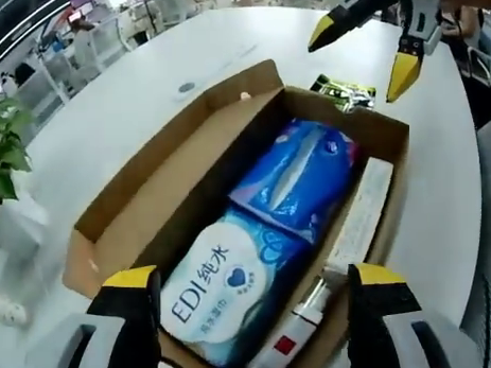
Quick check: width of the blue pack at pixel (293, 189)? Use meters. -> Just about 0.090 meters.
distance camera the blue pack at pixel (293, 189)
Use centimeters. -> The camera is 20.6 centimeters from the blue pack at pixel (293, 189).
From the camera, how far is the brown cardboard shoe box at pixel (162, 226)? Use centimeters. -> I'd say 16.8 centimeters.
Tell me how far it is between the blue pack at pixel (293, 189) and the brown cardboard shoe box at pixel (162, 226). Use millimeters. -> Roughly 120 millimeters.
